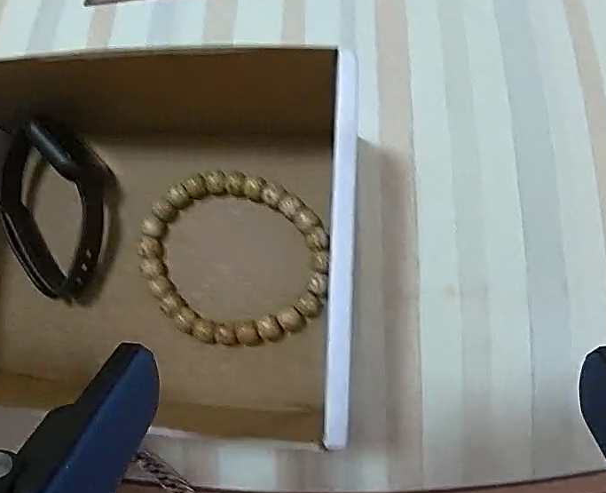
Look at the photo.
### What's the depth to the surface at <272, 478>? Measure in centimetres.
About 20.7 centimetres.

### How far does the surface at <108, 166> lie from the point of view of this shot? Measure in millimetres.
That's 235 millimetres.

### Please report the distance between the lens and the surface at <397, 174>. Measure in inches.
Maybe 8.9 inches.

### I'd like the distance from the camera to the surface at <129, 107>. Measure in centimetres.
20.8 centimetres.

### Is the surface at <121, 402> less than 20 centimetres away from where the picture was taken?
Yes.

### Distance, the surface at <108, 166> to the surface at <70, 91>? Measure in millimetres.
Around 46 millimetres.

